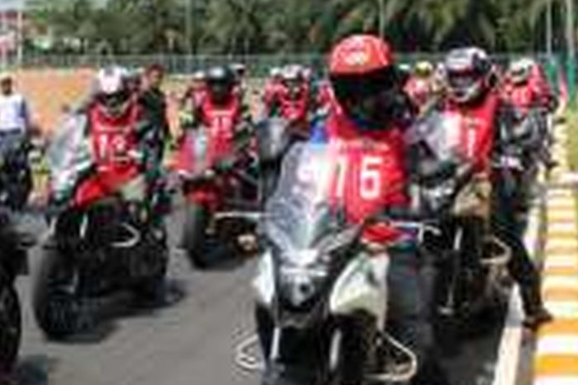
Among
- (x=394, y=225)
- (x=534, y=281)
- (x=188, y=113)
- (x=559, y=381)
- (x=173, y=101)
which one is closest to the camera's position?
(x=394, y=225)

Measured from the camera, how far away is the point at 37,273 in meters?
11.5

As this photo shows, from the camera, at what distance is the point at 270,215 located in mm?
6953

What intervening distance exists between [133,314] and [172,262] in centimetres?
296

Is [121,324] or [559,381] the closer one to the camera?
[559,381]

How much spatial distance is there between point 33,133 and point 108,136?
8.21 meters

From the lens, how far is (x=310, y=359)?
664 centimetres

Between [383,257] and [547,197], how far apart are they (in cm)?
1501

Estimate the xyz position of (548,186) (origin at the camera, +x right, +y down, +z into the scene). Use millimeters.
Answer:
(3342, -79, 23704)

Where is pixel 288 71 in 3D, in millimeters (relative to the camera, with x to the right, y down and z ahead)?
(-11, -1586, 24138)

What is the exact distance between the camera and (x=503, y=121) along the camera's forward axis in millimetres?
13191

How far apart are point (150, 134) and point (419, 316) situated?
255 inches

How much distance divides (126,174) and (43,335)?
165cm

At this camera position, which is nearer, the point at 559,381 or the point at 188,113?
the point at 559,381

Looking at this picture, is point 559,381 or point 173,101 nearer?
point 559,381

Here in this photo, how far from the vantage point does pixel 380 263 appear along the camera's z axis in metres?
7.12

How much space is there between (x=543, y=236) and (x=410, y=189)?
9.90m

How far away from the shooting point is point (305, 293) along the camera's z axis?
658cm

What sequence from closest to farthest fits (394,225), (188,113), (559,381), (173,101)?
(394,225)
(559,381)
(188,113)
(173,101)

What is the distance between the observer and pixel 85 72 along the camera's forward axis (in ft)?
263

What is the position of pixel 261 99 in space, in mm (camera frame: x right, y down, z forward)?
(-407, -1357, 26820)

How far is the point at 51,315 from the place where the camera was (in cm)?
1168

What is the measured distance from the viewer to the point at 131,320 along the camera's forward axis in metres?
12.9
